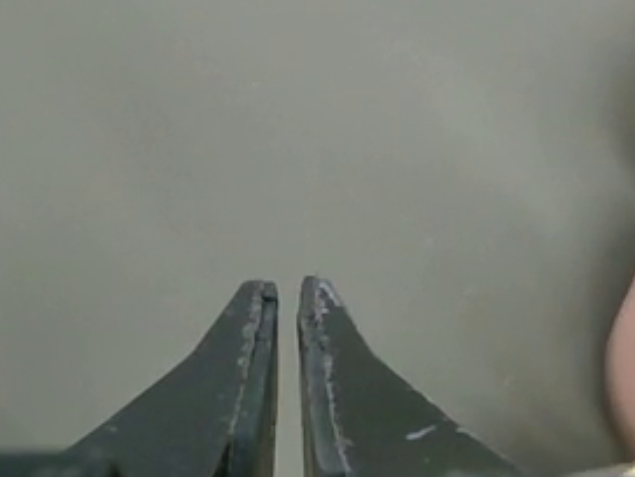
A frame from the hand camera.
Is the surface at column 405, row 22 nearer to the camera than the surface at column 250, row 181, or the other way round?
[A] the surface at column 405, row 22 [B] the surface at column 250, row 181
[B] the surface at column 250, row 181

Is the surface at column 22, row 260 nearer to the camera than the surface at column 591, row 412, or the other way round?
[A] the surface at column 591, row 412 [B] the surface at column 22, row 260
[B] the surface at column 22, row 260

dist the surface at column 255, row 104 to the surface at column 566, row 316?
[A] 0.12m [B] 0.24m [C] 0.50m
[A] 0.12m

